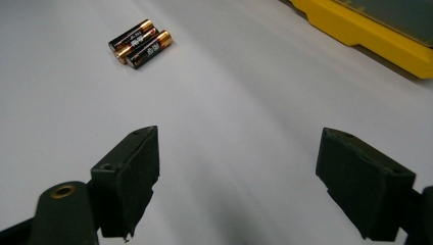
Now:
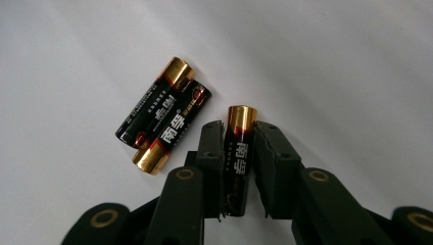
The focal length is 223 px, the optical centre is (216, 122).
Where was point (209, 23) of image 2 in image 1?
[168, 16]
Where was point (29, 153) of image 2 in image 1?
[57, 59]
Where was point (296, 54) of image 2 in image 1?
[206, 28]
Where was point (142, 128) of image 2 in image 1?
[121, 40]
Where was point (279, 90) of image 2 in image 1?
[194, 39]
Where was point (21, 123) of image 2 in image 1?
[58, 47]
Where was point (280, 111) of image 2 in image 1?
[193, 47]
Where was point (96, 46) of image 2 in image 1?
[109, 21]
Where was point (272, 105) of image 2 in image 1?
[189, 44]
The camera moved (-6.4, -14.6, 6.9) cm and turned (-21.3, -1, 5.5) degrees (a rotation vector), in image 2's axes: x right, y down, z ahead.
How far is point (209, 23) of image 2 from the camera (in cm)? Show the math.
Match in image 1: (168, 16)
Lens distortion: small
Corrected for the turn = (168, 16) rotated by (21.3, 1, -5.5) degrees = (140, -106)
Parallax in y = -106 − 23 = -129 px
Pixels from centre = -106 − 122 = -228 px
Depth = (focal length × move down − pixels from centre × move ahead) / parallax = (223 × (-14.6) − (-228) × 6.9) / (-129) = (-3255.8 − (-1573.2)) / (-129) = -1682.6 / (-129) = 13.0 cm
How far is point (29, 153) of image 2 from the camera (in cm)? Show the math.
Match in image 1: (57, 59)
Lens distortion: small
Corrected for the turn = (57, 59) rotated by (21.3, 1, -5.5) degrees = (23, -24)
Parallax in y = -24 − 153 = -177 px
Pixels from centre = -24 − 122 = -146 px
Depth = (focal length × move down − pixels from centre × move ahead) / parallax = (223 × (-14.6) − (-146) × 6.9) / (-177) = (-3255.8 − (-1007.4)) / (-177) = -2248.4 / (-177) = 12.7 cm
